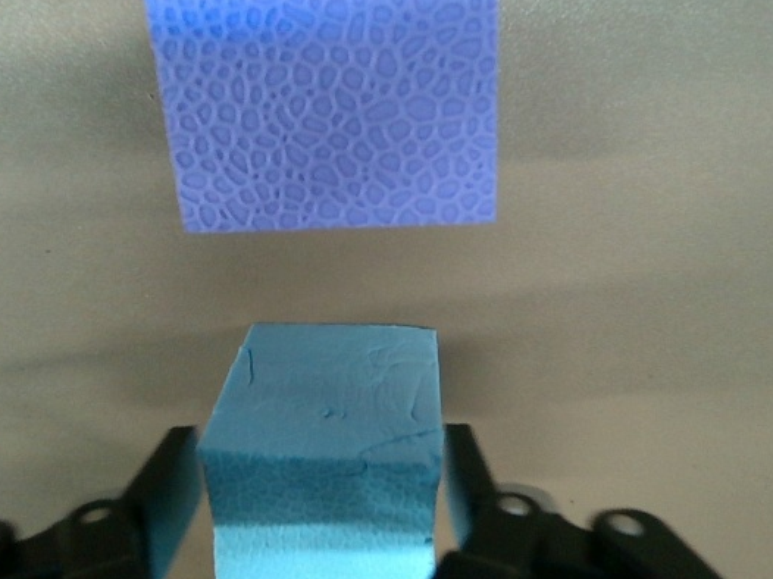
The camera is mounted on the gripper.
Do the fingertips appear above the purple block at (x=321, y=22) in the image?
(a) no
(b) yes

a

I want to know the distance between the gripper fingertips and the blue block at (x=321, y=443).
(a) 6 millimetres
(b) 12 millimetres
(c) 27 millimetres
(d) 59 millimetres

c

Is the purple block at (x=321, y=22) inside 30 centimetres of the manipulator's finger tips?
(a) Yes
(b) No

a

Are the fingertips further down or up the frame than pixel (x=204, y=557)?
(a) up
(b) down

a

